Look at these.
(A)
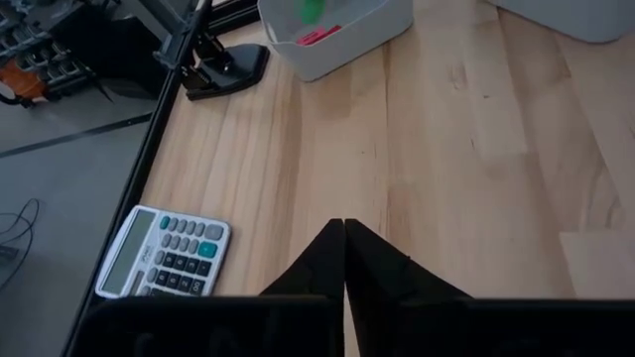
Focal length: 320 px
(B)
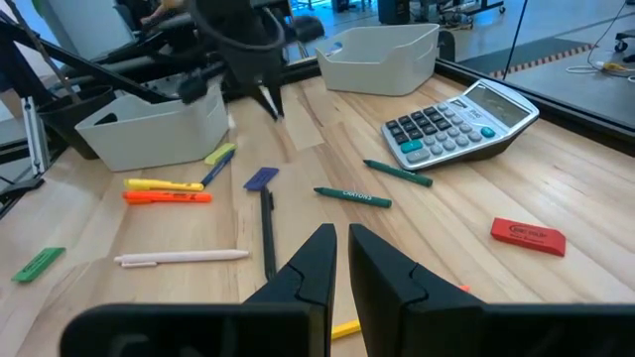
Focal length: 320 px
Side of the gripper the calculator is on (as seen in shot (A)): left
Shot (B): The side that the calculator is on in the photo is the right.
